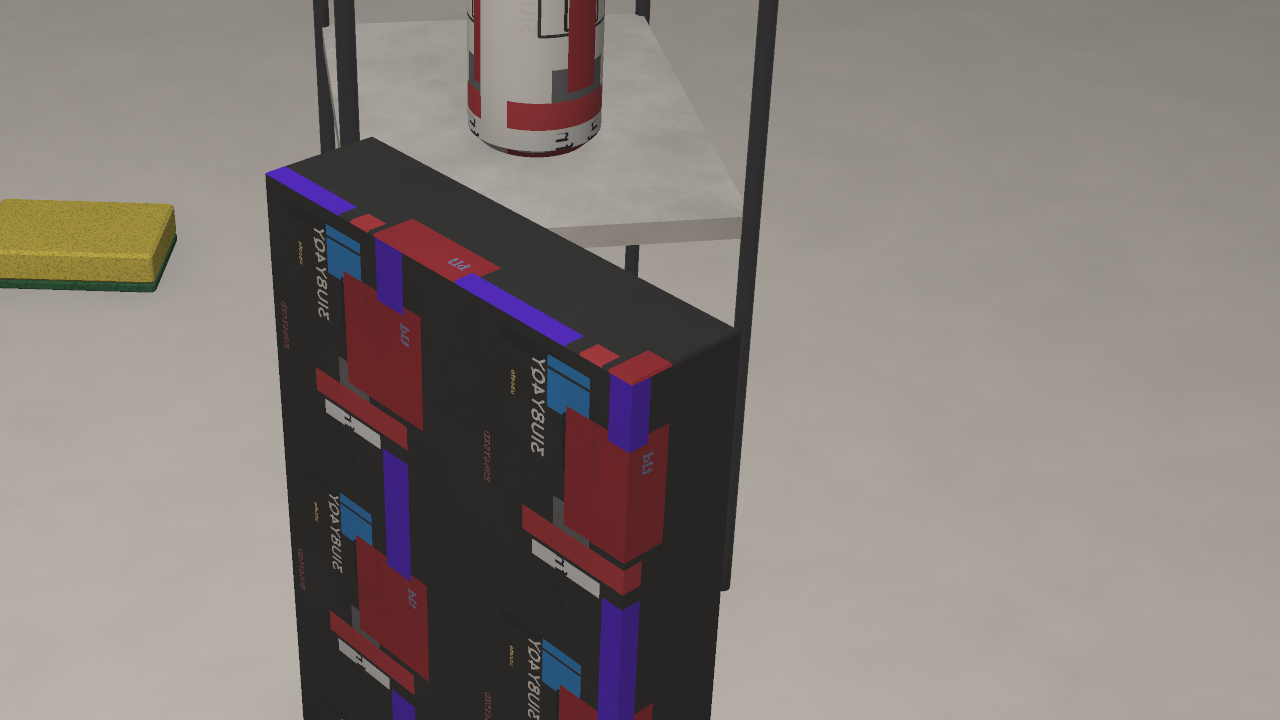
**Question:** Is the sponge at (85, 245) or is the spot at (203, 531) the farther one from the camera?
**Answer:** The sponge at (85, 245).

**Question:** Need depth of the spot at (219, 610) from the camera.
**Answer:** Roughly 0.920 m.

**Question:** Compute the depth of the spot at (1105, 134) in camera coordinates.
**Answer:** Roughly 1.440 m.

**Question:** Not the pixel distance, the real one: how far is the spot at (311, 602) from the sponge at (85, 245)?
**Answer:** Roughly 0.456 m.

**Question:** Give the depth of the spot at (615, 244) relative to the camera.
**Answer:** Roughly 0.836 m.

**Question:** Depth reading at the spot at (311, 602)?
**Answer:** Roughly 0.803 m.

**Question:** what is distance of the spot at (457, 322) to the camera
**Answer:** Roughly 0.649 m.

